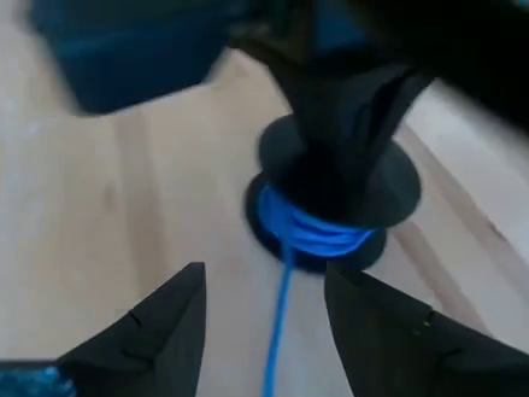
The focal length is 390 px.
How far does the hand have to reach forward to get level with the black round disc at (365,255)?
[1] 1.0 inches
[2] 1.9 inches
2
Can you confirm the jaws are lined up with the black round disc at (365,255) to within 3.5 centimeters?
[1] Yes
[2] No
2
